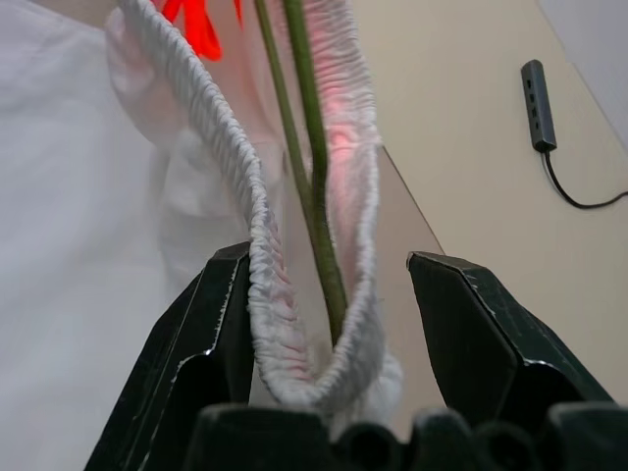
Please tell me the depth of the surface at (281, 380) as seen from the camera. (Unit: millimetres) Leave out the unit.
69
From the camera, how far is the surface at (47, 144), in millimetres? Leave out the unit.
213
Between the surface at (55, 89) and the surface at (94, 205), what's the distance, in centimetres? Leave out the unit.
7.9
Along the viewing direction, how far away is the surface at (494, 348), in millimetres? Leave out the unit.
63
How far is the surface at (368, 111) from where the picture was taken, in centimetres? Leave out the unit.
11.8
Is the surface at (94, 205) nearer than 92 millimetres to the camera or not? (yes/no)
No
